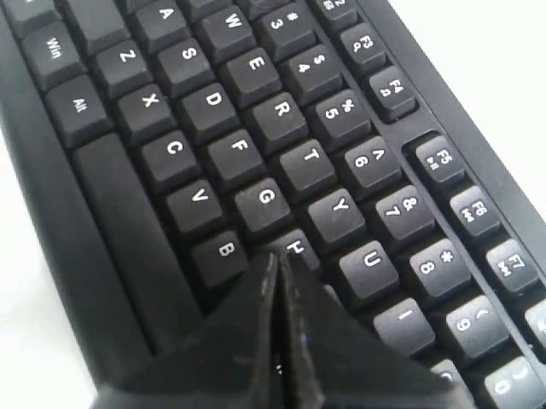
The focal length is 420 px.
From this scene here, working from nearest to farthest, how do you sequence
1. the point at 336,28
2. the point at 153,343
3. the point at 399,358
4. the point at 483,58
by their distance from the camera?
the point at 399,358
the point at 153,343
the point at 336,28
the point at 483,58

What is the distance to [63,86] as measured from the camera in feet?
0.471

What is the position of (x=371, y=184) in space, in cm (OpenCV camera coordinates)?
(3.1, -0.1, 13.3)

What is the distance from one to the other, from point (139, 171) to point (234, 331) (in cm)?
8.0

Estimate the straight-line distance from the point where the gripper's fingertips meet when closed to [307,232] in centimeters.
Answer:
2.4

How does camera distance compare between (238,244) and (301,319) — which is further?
(238,244)

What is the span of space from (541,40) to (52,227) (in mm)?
201

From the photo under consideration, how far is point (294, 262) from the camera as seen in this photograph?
0.106 metres

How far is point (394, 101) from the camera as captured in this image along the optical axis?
0.139m

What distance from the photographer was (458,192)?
0.132 m

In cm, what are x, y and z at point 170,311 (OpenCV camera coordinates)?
(-3.0, 3.7, 12.5)

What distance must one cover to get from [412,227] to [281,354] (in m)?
0.056

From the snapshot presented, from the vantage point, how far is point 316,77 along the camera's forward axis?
14.2 cm

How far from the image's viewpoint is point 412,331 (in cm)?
12.2

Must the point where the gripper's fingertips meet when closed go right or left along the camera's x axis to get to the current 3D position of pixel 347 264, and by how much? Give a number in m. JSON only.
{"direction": "right", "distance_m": 0.021}

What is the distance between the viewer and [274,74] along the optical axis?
0.143 metres

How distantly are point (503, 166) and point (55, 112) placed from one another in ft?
0.486

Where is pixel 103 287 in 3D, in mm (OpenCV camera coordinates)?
(-52, 31, 129)

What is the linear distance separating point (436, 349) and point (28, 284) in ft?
0.437

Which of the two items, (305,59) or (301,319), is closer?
(301,319)

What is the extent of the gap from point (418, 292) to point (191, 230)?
7.1 cm

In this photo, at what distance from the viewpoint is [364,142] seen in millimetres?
136

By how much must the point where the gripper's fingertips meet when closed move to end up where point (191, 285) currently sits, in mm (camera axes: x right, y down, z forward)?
(-26, -4, 7)

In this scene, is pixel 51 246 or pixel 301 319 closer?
pixel 301 319

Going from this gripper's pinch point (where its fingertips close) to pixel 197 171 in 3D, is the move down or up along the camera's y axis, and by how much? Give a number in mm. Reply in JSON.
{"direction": "up", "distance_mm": 39}

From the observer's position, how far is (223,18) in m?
0.148

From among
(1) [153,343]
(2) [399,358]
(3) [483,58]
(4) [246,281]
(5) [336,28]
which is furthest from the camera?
(3) [483,58]
